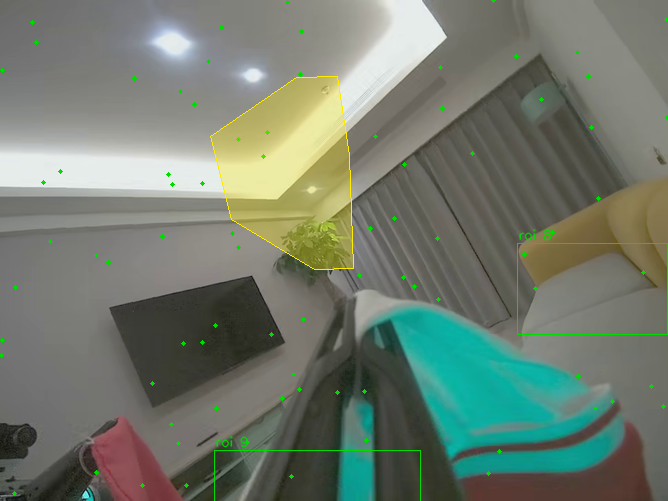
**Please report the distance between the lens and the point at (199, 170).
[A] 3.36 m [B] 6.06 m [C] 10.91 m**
A

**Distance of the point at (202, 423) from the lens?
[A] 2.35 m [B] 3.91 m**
A

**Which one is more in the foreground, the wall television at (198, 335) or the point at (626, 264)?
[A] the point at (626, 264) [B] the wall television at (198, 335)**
A

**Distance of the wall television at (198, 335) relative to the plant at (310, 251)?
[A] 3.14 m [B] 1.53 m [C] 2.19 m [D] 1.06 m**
B

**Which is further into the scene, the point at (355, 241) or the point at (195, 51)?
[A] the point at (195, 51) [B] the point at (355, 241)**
B

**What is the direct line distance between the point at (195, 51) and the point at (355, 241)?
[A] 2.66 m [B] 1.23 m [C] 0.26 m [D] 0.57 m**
A

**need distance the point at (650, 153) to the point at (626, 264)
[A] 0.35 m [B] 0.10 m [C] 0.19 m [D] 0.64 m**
D

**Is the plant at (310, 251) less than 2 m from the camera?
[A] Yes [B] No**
B

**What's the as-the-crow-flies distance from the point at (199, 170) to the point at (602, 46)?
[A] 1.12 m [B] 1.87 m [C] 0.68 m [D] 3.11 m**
D

